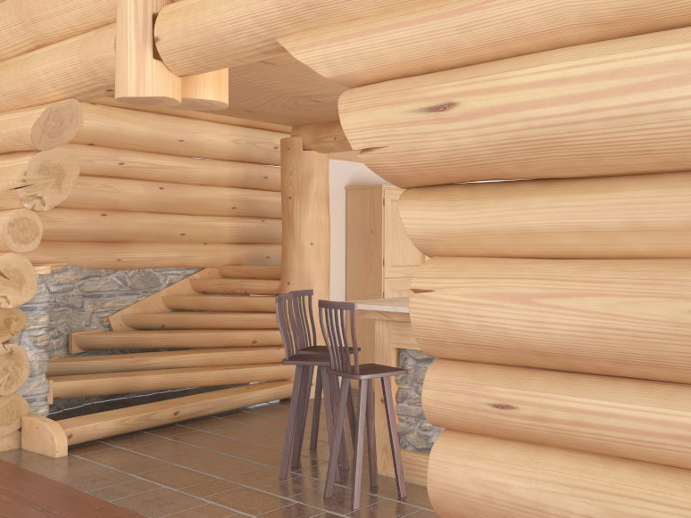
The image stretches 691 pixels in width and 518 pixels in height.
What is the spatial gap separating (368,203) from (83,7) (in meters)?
4.41

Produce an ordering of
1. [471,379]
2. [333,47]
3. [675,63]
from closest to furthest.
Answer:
[675,63] → [471,379] → [333,47]

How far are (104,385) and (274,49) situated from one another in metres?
4.23

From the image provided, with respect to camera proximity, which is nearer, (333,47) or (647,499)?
(647,499)

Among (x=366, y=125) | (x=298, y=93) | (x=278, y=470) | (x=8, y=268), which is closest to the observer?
(x=366, y=125)

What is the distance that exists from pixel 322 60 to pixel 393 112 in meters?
0.65

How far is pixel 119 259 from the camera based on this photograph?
870cm

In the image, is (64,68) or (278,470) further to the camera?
(278,470)

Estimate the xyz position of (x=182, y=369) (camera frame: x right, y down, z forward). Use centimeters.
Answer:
(-165, 112, 816)

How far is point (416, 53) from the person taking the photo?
11.6 feet

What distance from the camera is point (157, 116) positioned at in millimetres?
9029

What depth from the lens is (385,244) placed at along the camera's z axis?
9.11 metres

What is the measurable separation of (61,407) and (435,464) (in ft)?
19.3

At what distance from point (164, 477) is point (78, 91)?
112 inches

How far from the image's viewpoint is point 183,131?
918cm

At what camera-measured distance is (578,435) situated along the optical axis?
2.95 meters

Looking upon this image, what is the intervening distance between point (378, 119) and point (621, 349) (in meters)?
1.46

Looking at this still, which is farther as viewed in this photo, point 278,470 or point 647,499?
point 278,470

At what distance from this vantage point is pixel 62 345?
324 inches

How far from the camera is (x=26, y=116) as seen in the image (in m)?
6.06

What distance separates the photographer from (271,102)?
7.44 meters

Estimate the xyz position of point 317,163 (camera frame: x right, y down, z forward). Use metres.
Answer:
(-0.31, -1.07, 8.84)

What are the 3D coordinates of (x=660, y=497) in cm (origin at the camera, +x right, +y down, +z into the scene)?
(110, 83, 273)
